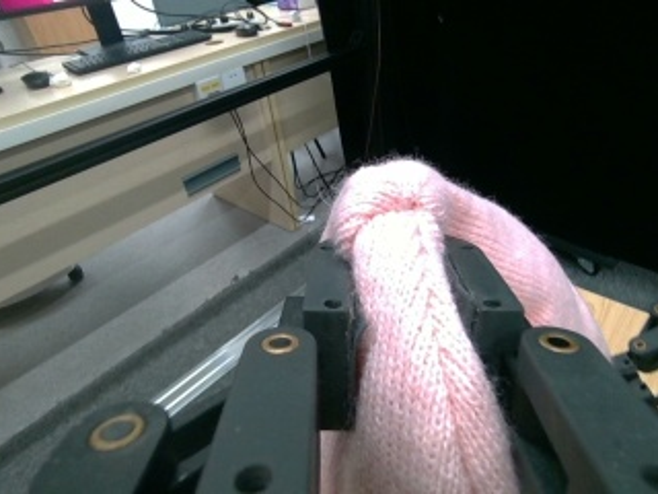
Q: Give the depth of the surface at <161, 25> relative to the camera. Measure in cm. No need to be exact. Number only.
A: 167
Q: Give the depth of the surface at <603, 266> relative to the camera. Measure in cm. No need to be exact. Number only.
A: 143
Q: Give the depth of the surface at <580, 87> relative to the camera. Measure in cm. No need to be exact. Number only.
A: 116
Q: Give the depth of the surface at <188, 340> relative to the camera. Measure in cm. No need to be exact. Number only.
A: 141
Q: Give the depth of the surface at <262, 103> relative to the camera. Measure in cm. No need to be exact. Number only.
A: 154
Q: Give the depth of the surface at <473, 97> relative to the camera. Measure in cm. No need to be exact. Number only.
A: 141
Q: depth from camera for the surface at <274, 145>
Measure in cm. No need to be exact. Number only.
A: 164
